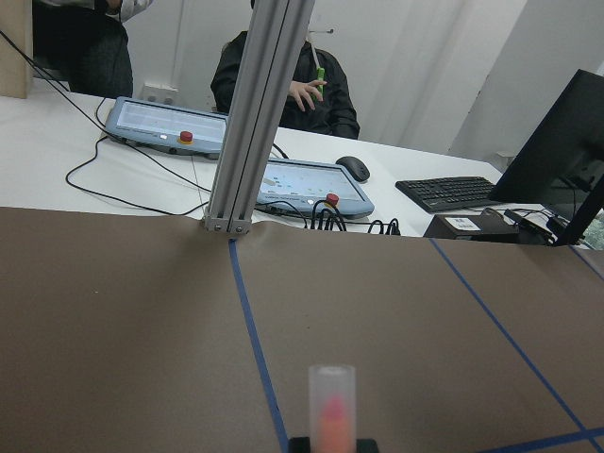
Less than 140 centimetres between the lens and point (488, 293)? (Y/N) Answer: Y
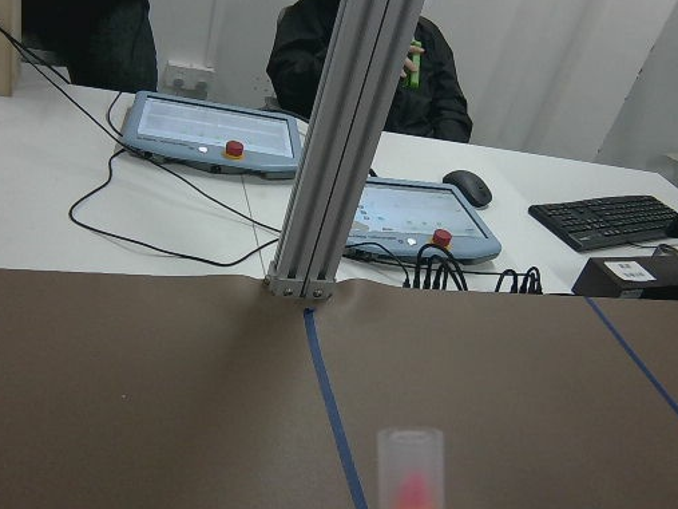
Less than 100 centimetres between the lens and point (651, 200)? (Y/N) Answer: N
